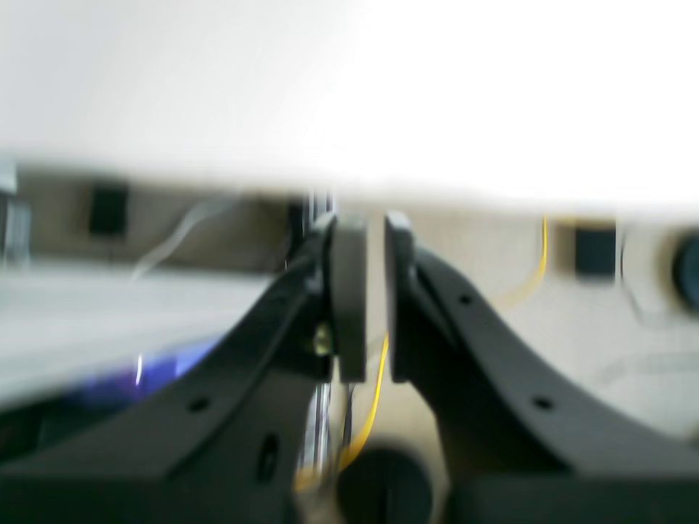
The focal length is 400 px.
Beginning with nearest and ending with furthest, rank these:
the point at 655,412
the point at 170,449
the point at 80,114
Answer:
the point at 170,449 → the point at 80,114 → the point at 655,412

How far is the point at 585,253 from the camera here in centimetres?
86.1

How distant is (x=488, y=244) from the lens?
35.65 inches

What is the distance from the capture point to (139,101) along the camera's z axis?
0.232m

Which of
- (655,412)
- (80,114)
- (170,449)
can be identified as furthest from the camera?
(655,412)

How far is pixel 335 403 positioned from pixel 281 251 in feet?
1.244

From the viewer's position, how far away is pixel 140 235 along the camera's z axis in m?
1.036

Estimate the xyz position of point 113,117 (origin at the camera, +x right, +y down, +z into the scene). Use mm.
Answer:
(-132, -81, 231)

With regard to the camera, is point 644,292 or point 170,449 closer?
point 170,449

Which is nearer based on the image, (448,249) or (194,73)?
(194,73)

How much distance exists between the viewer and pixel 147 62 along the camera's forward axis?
23.3cm

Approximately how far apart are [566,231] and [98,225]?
1148mm

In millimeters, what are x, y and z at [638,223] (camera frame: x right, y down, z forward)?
(659, -89, 867)

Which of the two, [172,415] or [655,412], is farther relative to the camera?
[655,412]

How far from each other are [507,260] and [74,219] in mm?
1086

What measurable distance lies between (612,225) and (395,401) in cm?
62.9

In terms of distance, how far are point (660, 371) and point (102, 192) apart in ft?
4.609

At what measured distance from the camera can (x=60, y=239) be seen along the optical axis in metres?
1.064

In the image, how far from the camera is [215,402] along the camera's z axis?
0.061m

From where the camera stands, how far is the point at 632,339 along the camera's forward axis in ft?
2.789

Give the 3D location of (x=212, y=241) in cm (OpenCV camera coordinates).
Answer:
(-33.6, -5.0, 100.8)

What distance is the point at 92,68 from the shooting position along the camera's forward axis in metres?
0.232

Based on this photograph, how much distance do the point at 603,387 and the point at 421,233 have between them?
530mm
